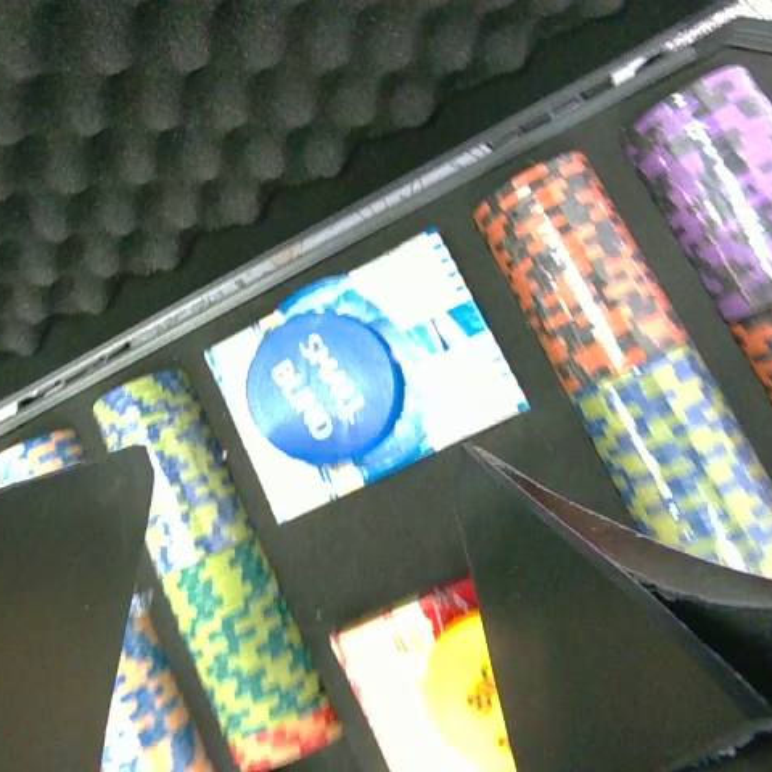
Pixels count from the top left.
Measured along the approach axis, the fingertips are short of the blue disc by 0.05 meters.
